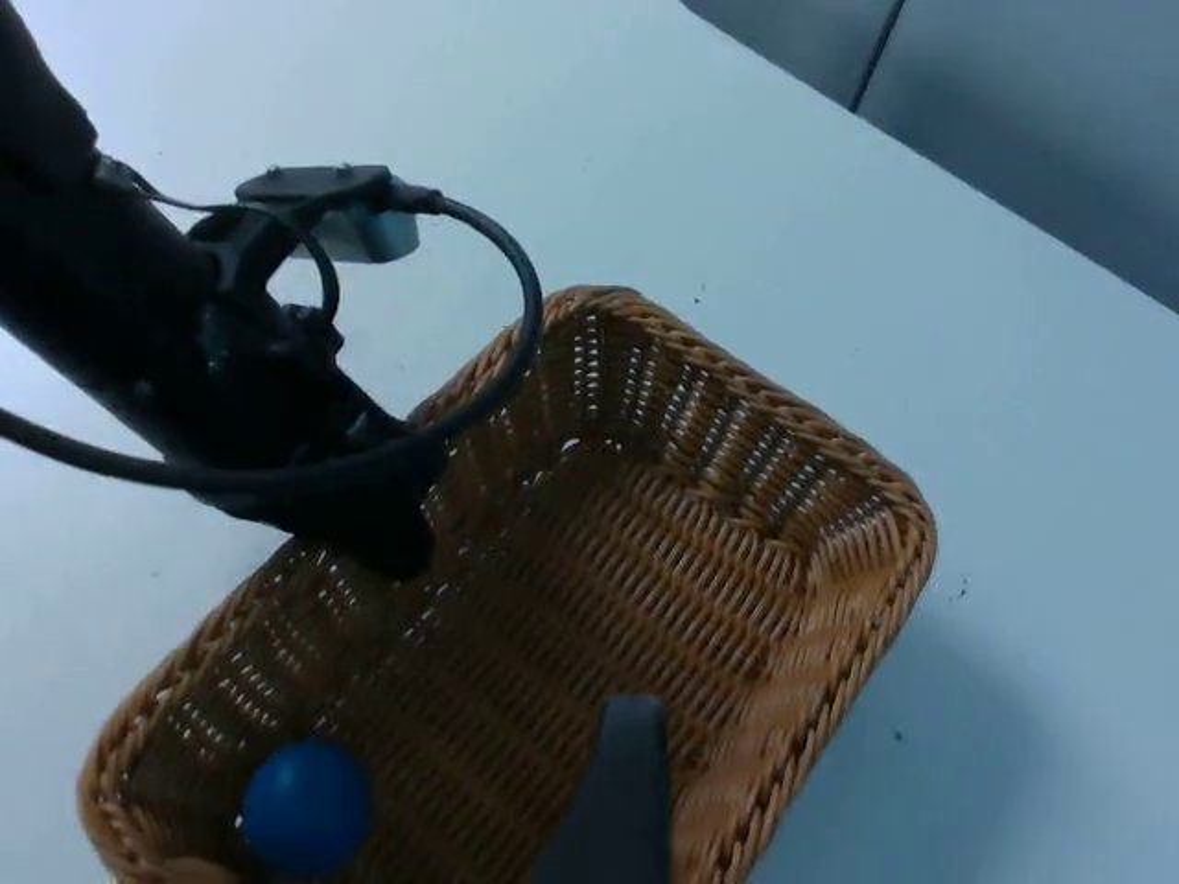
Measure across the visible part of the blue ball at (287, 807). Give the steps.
True size ≈ 4.6 cm
Endpoints: (242, 807), (369, 807)
Apparent size = 369 − 242 = 127 px
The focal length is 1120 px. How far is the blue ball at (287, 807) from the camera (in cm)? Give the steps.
Distance = focal length × true size ÷ apparent size = 1120 × 4.6 ÷ 127 = 40.6 cm
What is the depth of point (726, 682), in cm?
48.0
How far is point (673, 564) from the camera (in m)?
0.50
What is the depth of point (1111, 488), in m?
0.56
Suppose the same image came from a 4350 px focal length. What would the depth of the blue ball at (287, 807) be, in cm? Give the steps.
Distance = focal length × true size ÷ apparent size = 4350 × 4.6 ÷ 127 = 157.6 cm
